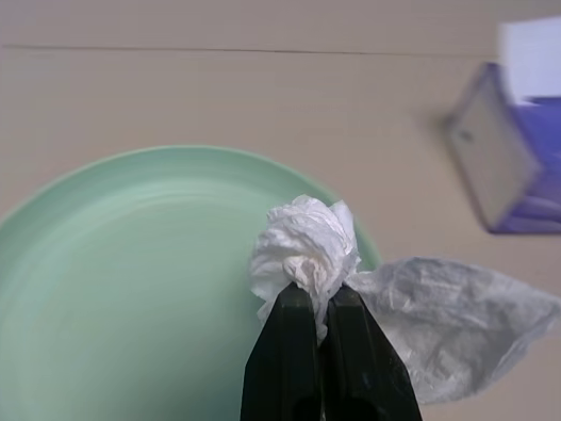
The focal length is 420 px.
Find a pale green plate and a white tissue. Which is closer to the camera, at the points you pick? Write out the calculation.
Pale green plate: pixel (100, 327), depth ≈ 19.6 cm
White tissue: pixel (460, 322), depth ≈ 11.4 cm
Depths: 11.4 < 19.6
Closer: white tissue
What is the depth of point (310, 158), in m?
0.28
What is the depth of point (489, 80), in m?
0.25
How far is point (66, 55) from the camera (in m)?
0.33
